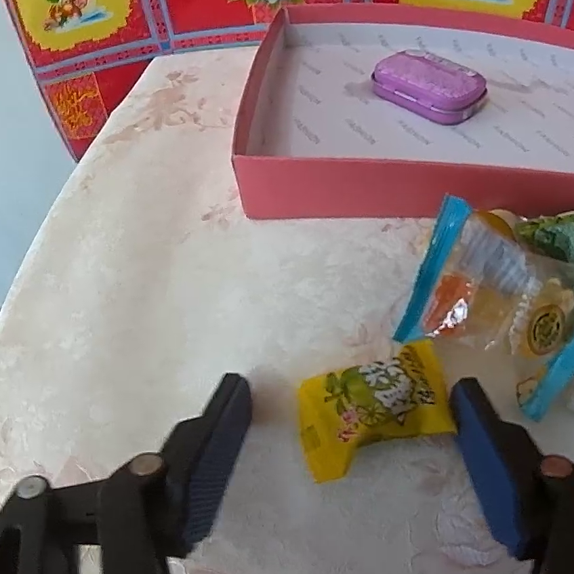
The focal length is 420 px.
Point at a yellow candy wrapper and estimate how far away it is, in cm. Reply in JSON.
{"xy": [351, 408], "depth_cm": 10.6}
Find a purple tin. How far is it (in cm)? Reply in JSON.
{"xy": [419, 80], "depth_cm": 19.5}
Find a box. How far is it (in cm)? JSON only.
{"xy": [317, 145], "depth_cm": 18.9}
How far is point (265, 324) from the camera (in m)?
0.137
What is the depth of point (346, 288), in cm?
14.6
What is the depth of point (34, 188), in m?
0.382
